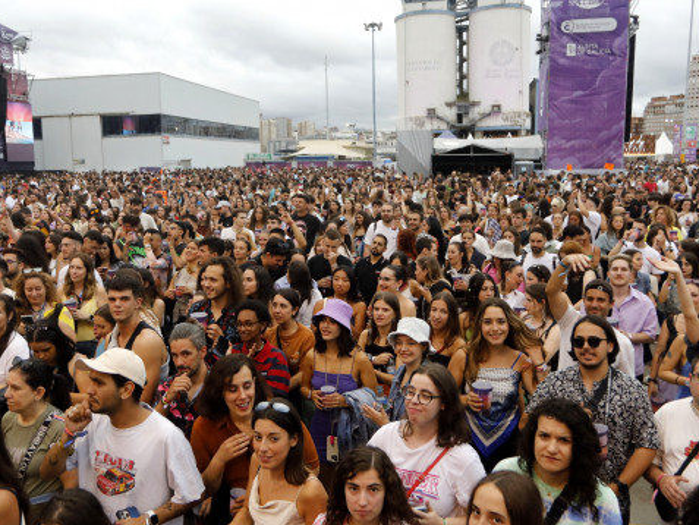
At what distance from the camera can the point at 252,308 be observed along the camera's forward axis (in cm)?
396

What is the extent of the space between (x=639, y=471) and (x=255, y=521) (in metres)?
1.92

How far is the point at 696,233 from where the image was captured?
9.16 m

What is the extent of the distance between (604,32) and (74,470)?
3525 centimetres

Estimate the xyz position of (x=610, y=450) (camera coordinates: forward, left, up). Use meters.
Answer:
(3.04, -1.33, -0.96)

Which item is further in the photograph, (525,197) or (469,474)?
(525,197)

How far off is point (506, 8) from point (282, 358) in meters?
55.8

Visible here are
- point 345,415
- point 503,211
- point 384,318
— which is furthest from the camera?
point 503,211

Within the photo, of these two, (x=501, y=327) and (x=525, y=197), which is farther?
(x=525, y=197)

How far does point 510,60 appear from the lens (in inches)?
2058

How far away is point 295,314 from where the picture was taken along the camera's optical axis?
4528 millimetres

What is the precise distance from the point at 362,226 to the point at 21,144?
103 feet

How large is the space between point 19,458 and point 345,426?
69.4 inches

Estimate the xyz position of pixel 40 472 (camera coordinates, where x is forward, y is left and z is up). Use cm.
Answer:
(278, 153, -104)

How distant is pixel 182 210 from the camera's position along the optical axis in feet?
44.0

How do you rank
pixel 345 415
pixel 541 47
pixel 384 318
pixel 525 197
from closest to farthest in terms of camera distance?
pixel 345 415 < pixel 384 318 < pixel 525 197 < pixel 541 47

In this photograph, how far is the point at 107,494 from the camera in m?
2.71

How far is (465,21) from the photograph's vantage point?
5569cm

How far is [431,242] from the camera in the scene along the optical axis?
656 centimetres

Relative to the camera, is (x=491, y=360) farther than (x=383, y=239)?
No

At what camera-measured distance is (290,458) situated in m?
2.66

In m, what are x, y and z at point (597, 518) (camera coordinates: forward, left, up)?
(2.40, -0.99, -1.02)

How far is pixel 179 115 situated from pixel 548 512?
161 ft
